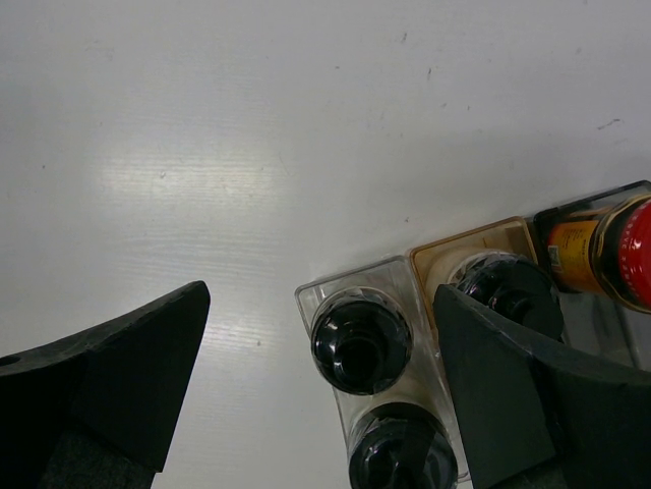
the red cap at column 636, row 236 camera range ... 19.0 cm
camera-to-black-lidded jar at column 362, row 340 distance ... 20.9 cm
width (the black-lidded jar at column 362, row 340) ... 5.6 cm
